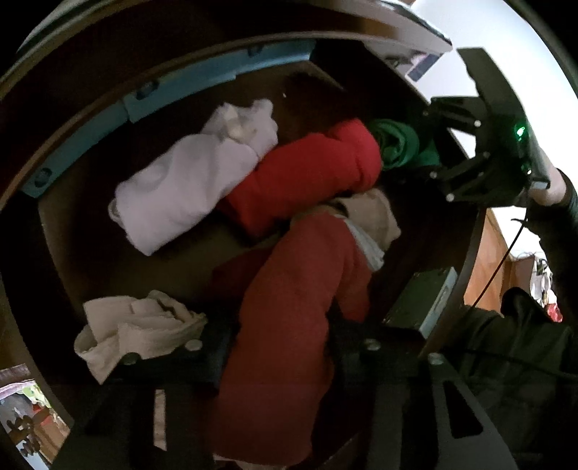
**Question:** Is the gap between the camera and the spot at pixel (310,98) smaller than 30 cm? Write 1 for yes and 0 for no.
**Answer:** 1

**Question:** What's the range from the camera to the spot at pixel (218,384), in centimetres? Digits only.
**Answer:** 6.5

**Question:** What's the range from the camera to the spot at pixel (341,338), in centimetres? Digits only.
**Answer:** 8.3

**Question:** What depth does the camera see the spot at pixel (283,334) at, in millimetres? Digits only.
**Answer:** 81

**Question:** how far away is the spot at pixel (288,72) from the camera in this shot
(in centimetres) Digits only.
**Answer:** 20.6

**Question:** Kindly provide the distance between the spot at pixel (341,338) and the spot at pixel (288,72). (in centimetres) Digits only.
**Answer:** 27.9

